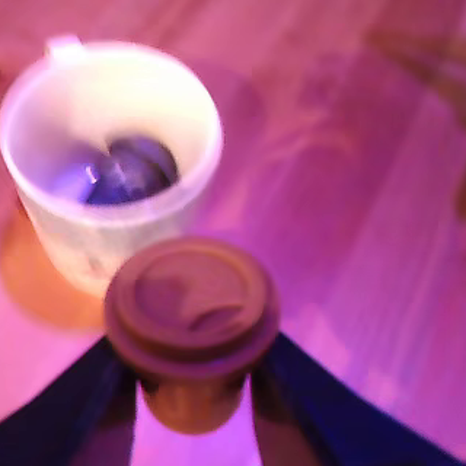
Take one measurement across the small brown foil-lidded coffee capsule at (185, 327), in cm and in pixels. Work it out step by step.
True span: about 2.5 cm
Endpoints: (109, 286), (252, 364)
Span in pixels = sqrt((252 - 109)^2 + (364 - 286)^2) = 163 px
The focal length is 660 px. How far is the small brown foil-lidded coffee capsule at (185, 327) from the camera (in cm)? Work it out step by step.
Distance = focal length * true span / span in pixels = 660 * 2.5 / 163 = 10.1 cm
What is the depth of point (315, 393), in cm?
9.4
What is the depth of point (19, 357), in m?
0.28
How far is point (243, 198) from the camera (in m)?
0.32
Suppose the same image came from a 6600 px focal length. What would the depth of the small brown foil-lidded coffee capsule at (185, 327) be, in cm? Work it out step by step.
Distance = focal length * true span / span in pixels = 6600 * 2.5 / 163 = 101.2 cm
